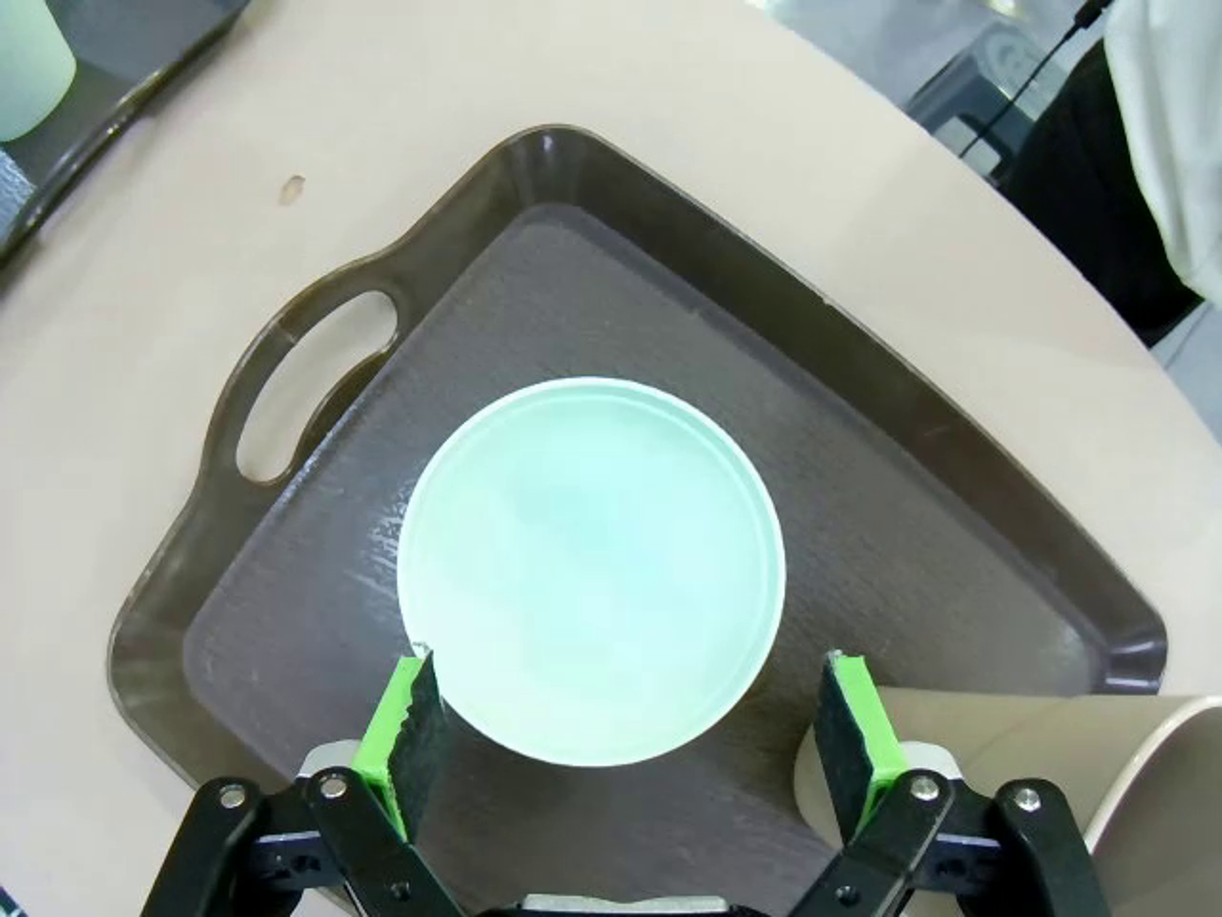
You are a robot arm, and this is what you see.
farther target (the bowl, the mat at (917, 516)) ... The mat.
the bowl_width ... 113 millimeters.
